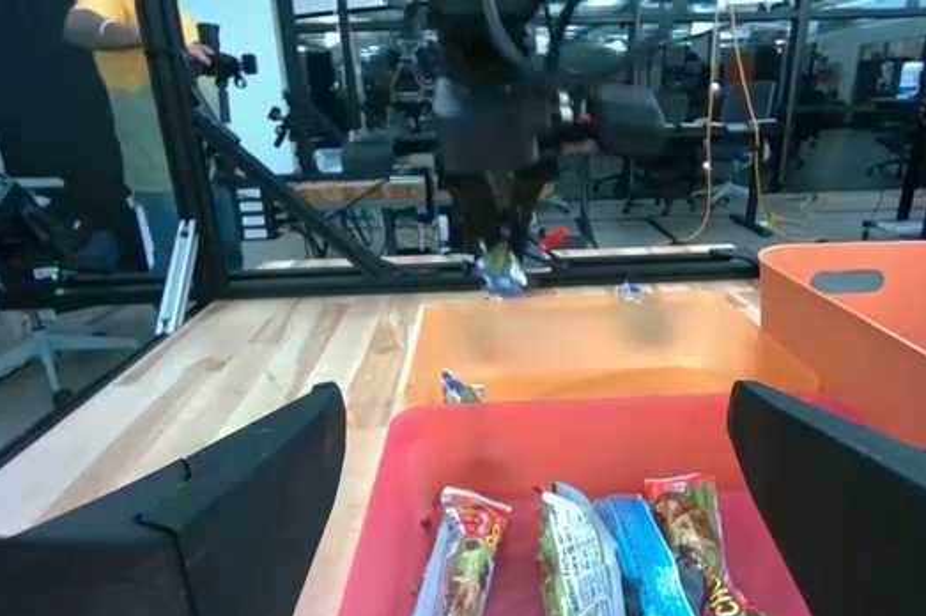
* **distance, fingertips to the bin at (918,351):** 23.3 centimetres.
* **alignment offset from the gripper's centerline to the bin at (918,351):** Right by 17.8 centimetres, down by 4.9 centimetres.
